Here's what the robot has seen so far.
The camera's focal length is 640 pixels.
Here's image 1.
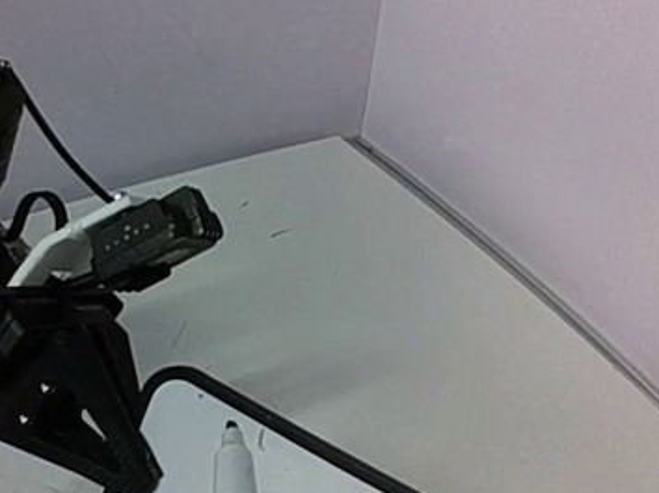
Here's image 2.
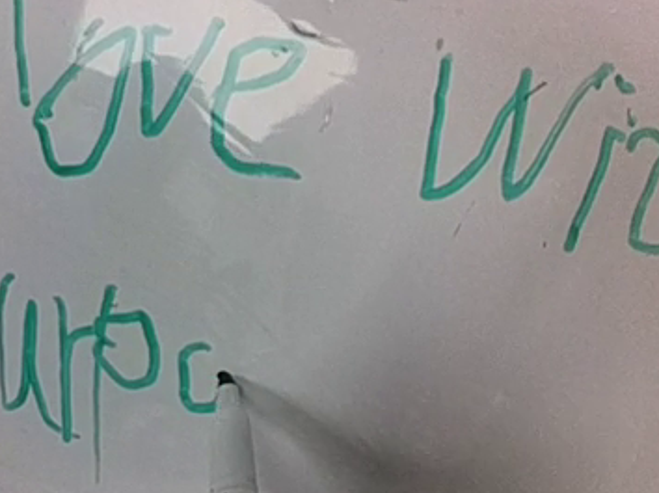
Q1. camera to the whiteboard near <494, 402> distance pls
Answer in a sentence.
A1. Measured from the camera, the whiteboard near <494, 402> is 12.5 cm away.

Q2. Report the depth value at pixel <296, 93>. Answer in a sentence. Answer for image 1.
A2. Looking through the camera, pixel <296, 93> is about 80.4 cm away.

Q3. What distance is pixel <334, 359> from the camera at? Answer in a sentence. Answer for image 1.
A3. From where the picture was taken, pixel <334, 359> is about 54.2 cm away.

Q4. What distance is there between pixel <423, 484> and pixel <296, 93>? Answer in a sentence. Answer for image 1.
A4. The direct distance between pixel <423, 484> and pixel <296, 93> works out to 52.3 cm.

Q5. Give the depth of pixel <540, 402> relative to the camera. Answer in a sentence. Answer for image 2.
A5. The scene depth at pixel <540, 402> is 12.3 cm.

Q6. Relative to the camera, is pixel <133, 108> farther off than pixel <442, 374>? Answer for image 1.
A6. yes

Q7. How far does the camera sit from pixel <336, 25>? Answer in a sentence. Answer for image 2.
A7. The scene depth at pixel <336, 25> is 11.0 cm.

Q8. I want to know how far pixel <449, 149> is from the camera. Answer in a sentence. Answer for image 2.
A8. Pixel <449, 149> is at a depth of 11.3 cm.

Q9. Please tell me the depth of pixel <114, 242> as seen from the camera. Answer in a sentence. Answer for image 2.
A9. The distance between the lens and pixel <114, 242> is 12.6 cm.

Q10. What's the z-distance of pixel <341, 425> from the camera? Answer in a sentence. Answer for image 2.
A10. Relative to the camera, pixel <341, 425> sits at a depth of 13.0 cm.

